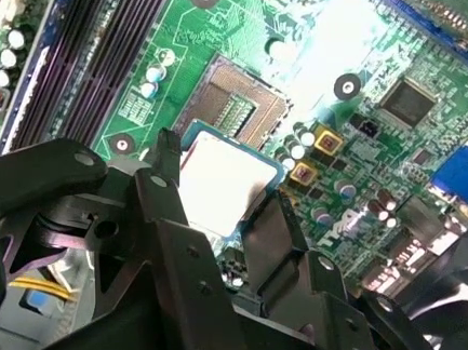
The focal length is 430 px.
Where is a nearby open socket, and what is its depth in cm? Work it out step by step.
Pixel: (237, 104)
Edge pixels: (195, 90), (267, 134)
Size in pixels = √((267 - 195)² + (134 - 90)²) = 84 px
True size ≈ 3.9 cm
Depth = focal length × true size / size in pixels = 430 × 3.9 / 84 = 20.0 cm
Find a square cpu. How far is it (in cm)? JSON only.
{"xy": [218, 164], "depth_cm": 14.4}
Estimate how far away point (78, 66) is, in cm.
18.1
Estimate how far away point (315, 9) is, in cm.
17.4
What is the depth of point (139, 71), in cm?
18.6
